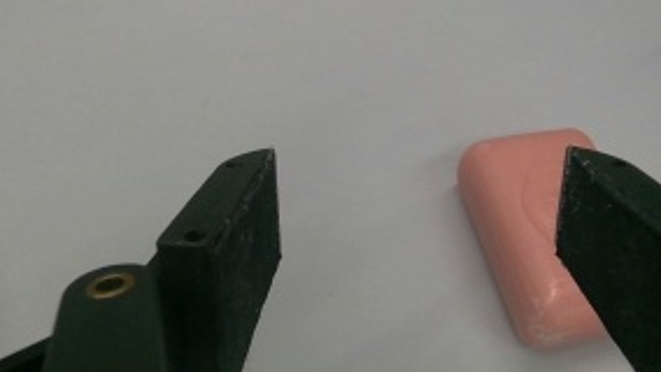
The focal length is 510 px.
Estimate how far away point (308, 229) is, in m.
0.198
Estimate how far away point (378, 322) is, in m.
0.176
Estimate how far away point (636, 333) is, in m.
0.077
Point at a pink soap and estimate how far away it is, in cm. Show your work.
Location: (510, 173)
Endpoints: (524, 135), (537, 348)
Size in the image = √((537 − 524)² + (348 − 135)²) = 213 px
Physical size ≈ 7.8 cm
Distance from the camera = focal length × physical size / size in the image = 510 × 7.8 / 213 = 18.7 cm
